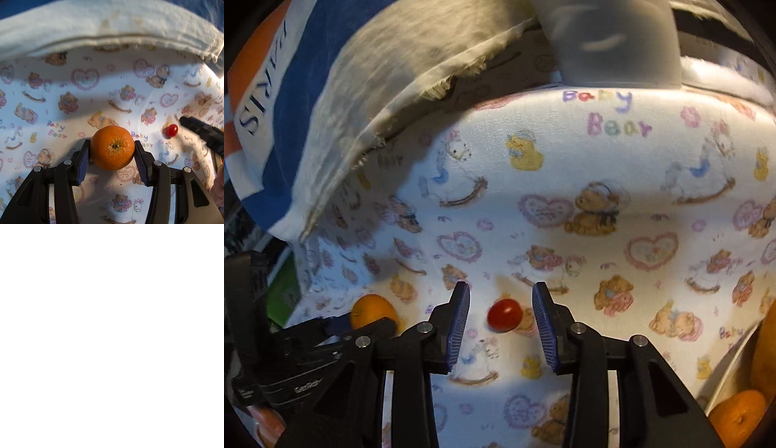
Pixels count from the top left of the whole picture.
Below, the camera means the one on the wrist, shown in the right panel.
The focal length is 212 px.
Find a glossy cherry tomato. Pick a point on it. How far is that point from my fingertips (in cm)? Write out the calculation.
Where the fingertips would meet: pixel (502, 290), depth ≈ 12.9 cm
Glossy cherry tomato: pixel (505, 315), depth ≈ 14.7 cm
Forward = object depth - fingertip depth = 14.7 - 12.9 = 1.8 cm
Right of the fingertips ≈ 0.2 cm
Down from the fingertips ≈ 2.5 cm
Total distance = sqrt(forward^2 + right^2 + down^2) = sqrt(1.8^2 + 0.2^2 + 2.5^2) = 3.1 cm
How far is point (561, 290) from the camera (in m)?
0.149
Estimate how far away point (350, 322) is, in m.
0.158
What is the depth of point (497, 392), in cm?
11.7
